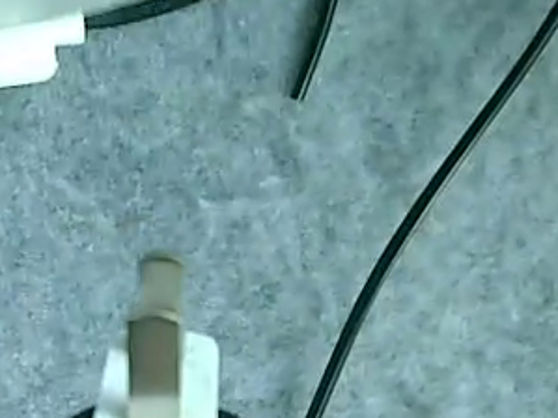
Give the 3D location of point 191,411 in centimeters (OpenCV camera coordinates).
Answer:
(-1.2, 2.8, 11.4)

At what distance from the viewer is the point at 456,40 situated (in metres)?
0.226

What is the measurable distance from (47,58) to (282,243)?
77 mm

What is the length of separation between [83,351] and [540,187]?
13.2 cm

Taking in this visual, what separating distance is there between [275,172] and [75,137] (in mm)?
52

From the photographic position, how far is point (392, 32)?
0.222 metres

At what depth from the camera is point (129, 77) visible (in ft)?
0.690

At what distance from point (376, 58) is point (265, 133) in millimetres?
34

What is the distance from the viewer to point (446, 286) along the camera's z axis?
0.238 metres

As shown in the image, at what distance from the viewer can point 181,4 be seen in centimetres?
20.7

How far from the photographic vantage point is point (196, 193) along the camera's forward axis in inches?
8.59

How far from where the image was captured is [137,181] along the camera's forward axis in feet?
0.704

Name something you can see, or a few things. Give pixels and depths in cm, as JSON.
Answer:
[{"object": "white two-prong plug", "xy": [155, 398], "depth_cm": 10.8}]

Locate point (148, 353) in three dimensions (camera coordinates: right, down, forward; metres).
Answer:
(-0.017, 0.018, 0.105)

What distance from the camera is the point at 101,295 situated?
217mm
